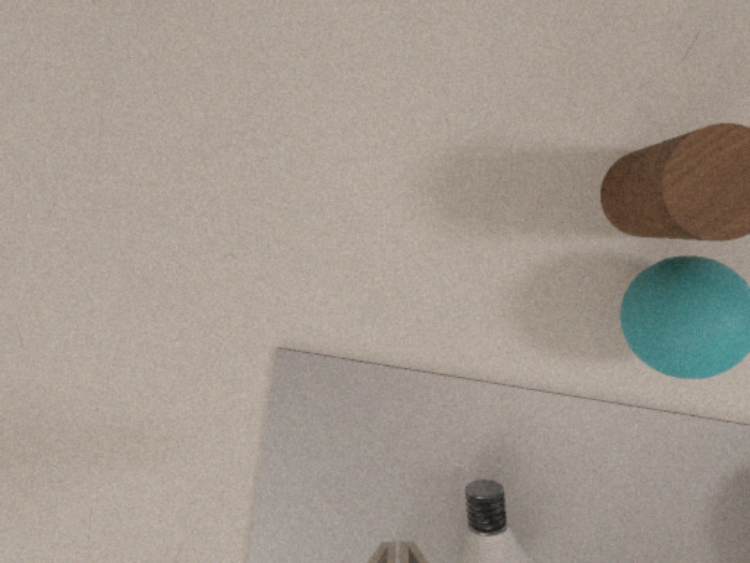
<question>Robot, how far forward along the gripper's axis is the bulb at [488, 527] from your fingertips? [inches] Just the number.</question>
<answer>2.1</answer>
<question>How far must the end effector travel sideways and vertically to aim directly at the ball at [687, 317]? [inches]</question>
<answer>3.3 right and 2.2 up</answer>
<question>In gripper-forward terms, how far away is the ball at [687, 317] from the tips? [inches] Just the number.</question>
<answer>1.4</answer>
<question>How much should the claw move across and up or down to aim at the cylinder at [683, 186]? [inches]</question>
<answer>2.9 right and 3.6 up</answer>
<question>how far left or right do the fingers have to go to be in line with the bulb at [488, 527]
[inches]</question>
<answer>1.2 right</answer>
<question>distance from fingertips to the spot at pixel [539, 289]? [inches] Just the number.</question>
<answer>4.2</answer>
